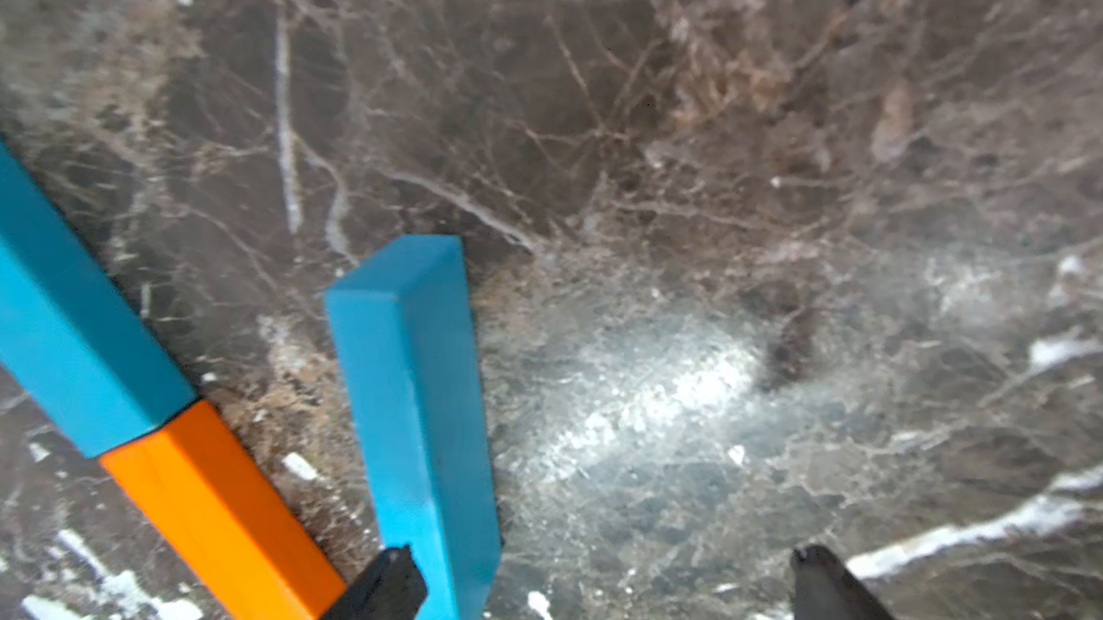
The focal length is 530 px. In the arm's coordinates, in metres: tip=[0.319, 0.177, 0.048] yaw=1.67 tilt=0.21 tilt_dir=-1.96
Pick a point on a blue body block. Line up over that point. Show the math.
Blue body block: pixel (22, 278)
Going straight down, the gripper lands at: (632, 441)
Offset right in the picture ≈ -0.140 m
Offset up in the picture ≈ 0.036 m
Picture right, in the arm's axes = (cos(yaw), sin(yaw)) = (cos(1.67), sin(1.67)) = (-0.099, 0.995)
Picture up, in the arm's axes = (-sin(yaw), cos(yaw)) = (-0.995, -0.099)
Move = offset right × picture right + offset up × picture up = -0.140 × (-0.099, 0.995) + 0.036 × (-0.995, -0.099) = (-0.022, -0.143) m
Target = tip + move = (0.319, 0.177) + (-0.022, -0.143) = (0.297, 0.034) m
Length of the move = √((-0.022)² + (-0.143)²) = 0.145 m
Already lined up (within 0.02 m)? 0.145 ≥ 0.02, so no
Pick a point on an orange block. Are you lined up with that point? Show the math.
Orange block: pixel (184, 470)
Going straight down, the gripper lands at: (632, 441)
Offset right in the picture ≈ -0.116 m
Offset up in the picture ≈ -0.014 m
Picture right, in the arm's axes = (cos(yaw), sin(yaw)) = (cos(1.67), sin(1.67)) = (-0.099, 0.995)
Picture up, in the arm's axes = (-sin(yaw), cos(yaw)) = (-0.995, -0.099)
Move = offset right × picture right + offset up × picture up = -0.116 × (-0.099, 0.995) + (-0.014) × (-0.995, -0.099) = (0.025, -0.114) m
Target = tip + move = (0.319, 0.177) + (0.025, -0.114) = (0.344, 0.063) m
Length of the move = √(0.025² + (-0.114)²) = 0.117 m
Lined up (within 0.02 m)? 0.117 ≥ 0.02, so no
